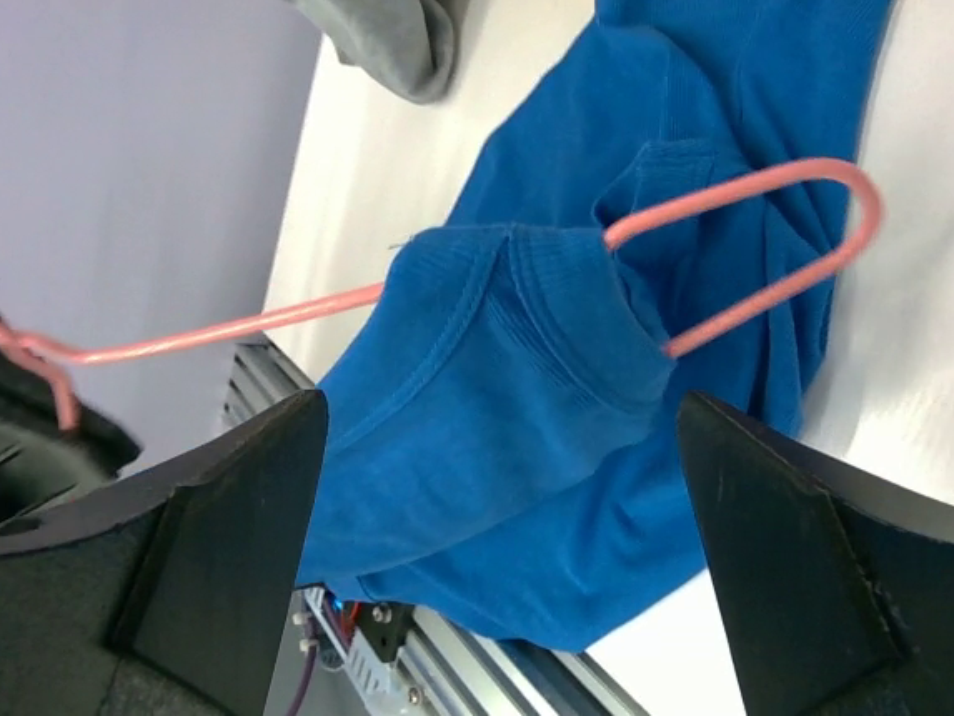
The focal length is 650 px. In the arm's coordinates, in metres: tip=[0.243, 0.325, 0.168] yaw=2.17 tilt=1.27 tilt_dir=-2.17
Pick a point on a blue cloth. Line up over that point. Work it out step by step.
Blue cloth: pixel (503, 490)
Spot straight below the gripper: (812, 429)
Offset right in the image ≈ -0.067 m
Offset up in the image ≈ -0.021 m
Image right, in the arm's axes = (cos(yaw), sin(yaw)) = (cos(2.17), sin(2.17)) = (-0.564, 0.826)
Image up, in the arm's axes = (-sin(yaw), cos(yaw)) = (-0.826, -0.564)
Move = offset right * image right + offset up * image up = -0.067 * (-0.564, 0.826) + (-0.021) * (-0.826, -0.564) = (0.055, -0.043) m
Target = tip + move = (0.243, 0.325) + (0.055, -0.043) = (0.298, 0.282) m
Distance to move = sqrt(0.055^2 + (-0.043)^2) = 0.070 m
Lined up before moving (within 0.02 m)? 0.070 >= 0.02, so no
